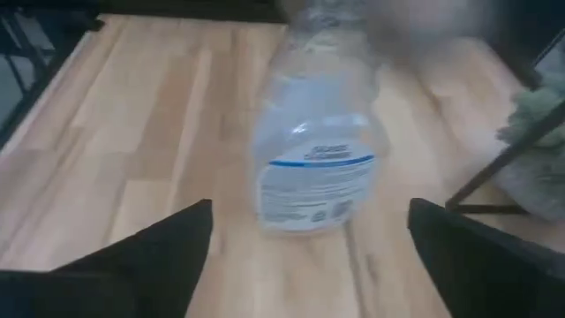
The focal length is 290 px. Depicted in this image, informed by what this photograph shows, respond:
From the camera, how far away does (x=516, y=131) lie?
0.933 feet

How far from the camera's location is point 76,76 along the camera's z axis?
38.9 cm

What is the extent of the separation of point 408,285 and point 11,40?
2.034 ft

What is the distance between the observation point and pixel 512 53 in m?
0.529

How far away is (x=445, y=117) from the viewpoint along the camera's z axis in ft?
1.351

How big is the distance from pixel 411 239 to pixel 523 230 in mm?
134

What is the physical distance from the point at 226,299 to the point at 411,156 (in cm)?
26.8

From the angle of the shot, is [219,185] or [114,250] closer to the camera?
[114,250]

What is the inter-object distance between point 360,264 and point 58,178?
0.314 m

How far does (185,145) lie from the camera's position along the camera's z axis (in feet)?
1.097

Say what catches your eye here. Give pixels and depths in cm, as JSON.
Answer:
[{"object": "bottle", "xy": [319, 151], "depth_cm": 19.1}]

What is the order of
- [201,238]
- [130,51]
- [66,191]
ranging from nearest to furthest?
[201,238]
[66,191]
[130,51]

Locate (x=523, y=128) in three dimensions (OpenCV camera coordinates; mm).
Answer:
(235, -32, 278)

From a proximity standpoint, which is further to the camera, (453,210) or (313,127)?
(453,210)

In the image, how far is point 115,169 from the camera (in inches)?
11.98

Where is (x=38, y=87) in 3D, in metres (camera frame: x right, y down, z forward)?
(-0.322, -0.096, 0.370)

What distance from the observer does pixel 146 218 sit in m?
0.274

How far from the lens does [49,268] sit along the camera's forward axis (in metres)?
0.238
